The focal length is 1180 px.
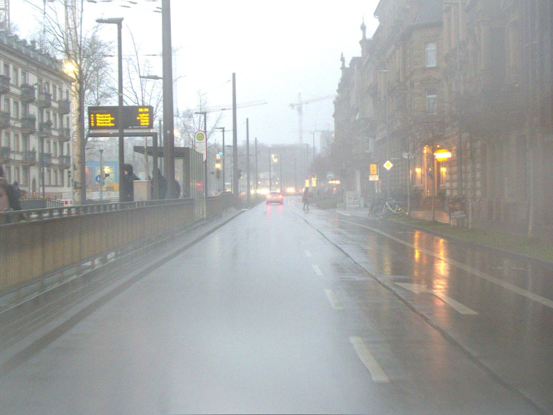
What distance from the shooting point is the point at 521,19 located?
4771 centimetres

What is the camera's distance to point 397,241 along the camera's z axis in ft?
234

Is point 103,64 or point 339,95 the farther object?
point 339,95

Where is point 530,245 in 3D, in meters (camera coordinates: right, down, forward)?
(6.70, 0.99, 31.37)

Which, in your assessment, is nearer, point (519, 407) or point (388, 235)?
point (519, 407)

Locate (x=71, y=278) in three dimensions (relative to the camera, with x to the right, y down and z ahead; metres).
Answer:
(-2.75, 0.95, 15.88)

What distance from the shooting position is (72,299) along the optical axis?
48.8 feet

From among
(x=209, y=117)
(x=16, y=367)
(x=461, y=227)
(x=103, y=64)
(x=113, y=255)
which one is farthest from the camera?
(x=209, y=117)

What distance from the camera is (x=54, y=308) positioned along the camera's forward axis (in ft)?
45.0

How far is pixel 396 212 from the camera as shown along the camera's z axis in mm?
64184

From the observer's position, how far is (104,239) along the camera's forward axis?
18812mm

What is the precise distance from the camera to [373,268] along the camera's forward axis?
2866 inches

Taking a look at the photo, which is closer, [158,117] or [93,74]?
[93,74]

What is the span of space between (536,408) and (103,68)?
47.4 ft

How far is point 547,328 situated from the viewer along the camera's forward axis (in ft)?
147

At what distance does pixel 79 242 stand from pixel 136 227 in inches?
250

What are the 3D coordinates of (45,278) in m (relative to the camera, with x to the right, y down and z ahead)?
(-2.76, 0.84, 14.15)

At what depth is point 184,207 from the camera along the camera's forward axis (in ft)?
110

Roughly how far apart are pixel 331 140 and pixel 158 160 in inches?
1576

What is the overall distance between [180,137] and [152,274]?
16907mm

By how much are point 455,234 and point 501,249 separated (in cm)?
936

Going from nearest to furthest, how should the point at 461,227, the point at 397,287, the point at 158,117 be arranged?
1. the point at 158,117
2. the point at 461,227
3. the point at 397,287

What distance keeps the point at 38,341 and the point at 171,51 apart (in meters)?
26.3
